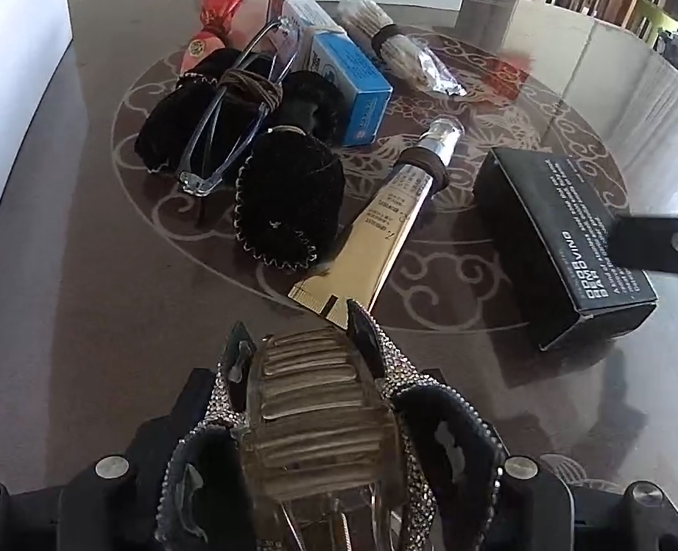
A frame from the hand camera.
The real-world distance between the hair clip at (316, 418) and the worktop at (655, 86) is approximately 26 inches.
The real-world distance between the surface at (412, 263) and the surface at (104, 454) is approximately 6 inches.
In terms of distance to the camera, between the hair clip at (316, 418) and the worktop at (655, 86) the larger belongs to the worktop.
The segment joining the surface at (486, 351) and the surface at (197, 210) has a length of 6 inches.
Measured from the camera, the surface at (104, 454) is 5 inches away.
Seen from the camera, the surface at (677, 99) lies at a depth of 19 inches.
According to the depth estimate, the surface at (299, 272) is 8 inches from the camera.
